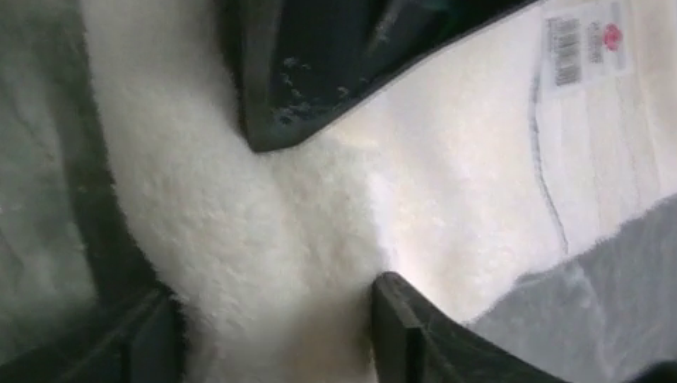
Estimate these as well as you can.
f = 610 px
Q1. Tell me how far into the scene the point at (462, 10) sits, measured from the camera. In centimetres, please. Leave out the unit.
A1. 11.2

Q2. Tell me the distance from the viewpoint to the towel at (286, 239). In centimetres, please. Leave out the unit.
A2. 14.1

Q3. Work out how far the point at (495, 58) is from the camera's viewpoint. In centimetres, please. Leave out the unit.
A3. 19.8

Q4. From this vantage point, how far off is the point at (139, 245)? In centimetres, please. Leave out the unit.
A4. 13.3

Q5. Does the gap between the lens and the point at (554, 31) exceed 10 cm? Yes or no?
A5. Yes.

